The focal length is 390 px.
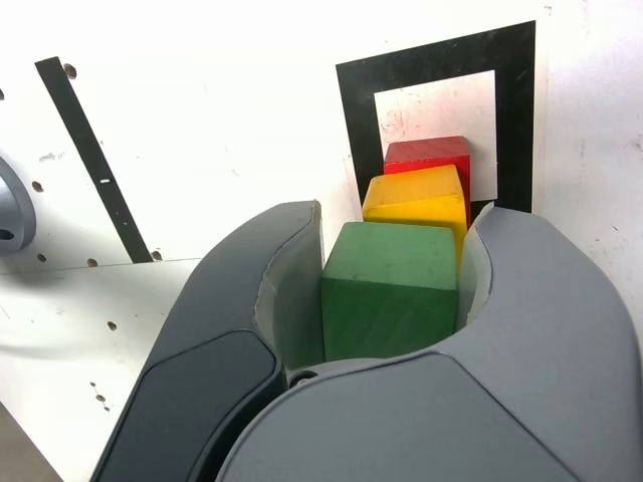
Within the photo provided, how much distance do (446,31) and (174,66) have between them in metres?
0.154

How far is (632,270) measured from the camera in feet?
0.750

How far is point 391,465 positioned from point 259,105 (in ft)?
0.708

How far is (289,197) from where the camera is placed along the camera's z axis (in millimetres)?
255

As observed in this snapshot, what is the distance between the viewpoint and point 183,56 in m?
0.227

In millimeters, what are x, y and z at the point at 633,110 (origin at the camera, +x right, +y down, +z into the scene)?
(155, -64, 192)

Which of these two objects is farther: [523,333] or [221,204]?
[221,204]

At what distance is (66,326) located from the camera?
36.9cm

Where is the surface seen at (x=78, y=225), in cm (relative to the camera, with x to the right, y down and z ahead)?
(-18.8, -1.3, 30.6)

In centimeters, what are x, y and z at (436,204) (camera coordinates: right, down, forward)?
(4.4, -1.4, 14.6)

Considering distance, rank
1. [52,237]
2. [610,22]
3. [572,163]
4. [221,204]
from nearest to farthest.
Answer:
[610,22], [572,163], [221,204], [52,237]

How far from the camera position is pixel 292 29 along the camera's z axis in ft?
0.680

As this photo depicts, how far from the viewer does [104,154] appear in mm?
269

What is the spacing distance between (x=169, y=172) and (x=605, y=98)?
0.255 meters

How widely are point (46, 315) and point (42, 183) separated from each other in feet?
0.477

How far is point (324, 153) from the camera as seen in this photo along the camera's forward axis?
23.6 centimetres

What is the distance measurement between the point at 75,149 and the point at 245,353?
27.0 cm

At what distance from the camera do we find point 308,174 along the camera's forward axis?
24.4cm

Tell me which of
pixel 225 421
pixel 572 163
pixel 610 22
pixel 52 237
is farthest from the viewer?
pixel 52 237

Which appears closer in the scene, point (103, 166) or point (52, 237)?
point (103, 166)

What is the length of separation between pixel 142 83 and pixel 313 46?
0.111m

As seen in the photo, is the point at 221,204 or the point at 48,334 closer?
the point at 221,204

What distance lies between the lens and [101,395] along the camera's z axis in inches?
16.21
